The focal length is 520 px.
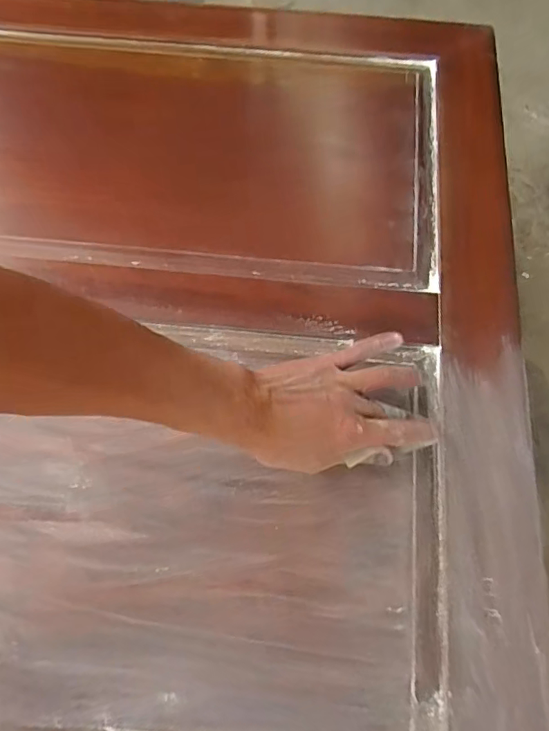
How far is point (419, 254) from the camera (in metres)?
0.52

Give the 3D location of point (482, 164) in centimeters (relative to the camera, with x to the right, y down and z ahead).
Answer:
(23.6, -22.9, 56.1)

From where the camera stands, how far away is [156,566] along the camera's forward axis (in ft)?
1.38

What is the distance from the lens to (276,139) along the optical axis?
1.918ft

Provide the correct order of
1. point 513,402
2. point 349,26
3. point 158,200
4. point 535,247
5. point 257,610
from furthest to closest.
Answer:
point 535,247 > point 349,26 > point 158,200 > point 513,402 > point 257,610

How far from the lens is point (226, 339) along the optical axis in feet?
1.61

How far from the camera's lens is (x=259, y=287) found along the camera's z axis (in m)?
0.51

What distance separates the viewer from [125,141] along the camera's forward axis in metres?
0.59

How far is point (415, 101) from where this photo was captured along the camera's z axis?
1.918ft

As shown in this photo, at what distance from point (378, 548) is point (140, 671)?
7.69 inches

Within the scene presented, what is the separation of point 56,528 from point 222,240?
0.31m

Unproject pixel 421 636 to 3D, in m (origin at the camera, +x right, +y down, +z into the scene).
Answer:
(0.112, 0.204, 0.394)

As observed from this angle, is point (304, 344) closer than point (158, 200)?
Yes

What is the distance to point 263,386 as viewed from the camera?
38.8cm

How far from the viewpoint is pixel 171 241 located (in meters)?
0.55

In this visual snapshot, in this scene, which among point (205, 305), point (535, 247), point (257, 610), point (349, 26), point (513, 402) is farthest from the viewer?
point (535, 247)

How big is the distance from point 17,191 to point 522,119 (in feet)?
3.29

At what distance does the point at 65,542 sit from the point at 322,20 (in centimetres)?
66.0

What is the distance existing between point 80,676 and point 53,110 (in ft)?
1.90

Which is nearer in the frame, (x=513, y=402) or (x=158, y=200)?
(x=513, y=402)

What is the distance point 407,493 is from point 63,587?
28.0 cm

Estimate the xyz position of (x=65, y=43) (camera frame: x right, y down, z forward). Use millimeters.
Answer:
(-263, -409, 658)
